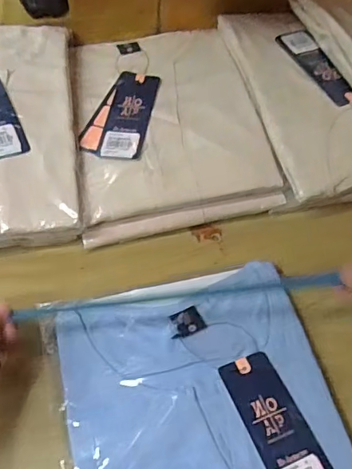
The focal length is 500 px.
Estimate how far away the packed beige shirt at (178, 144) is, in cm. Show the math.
Edge pixels: (82, 195), (275, 158)
Actual size ≈ 20.9 cm
Apparent size = sqrt((275 - 82)^2 + (195 - 158)^2) = 197 px
Distance = focal length * actual size / apparent size = 500 * 20.9 / 197 = 53.0 cm
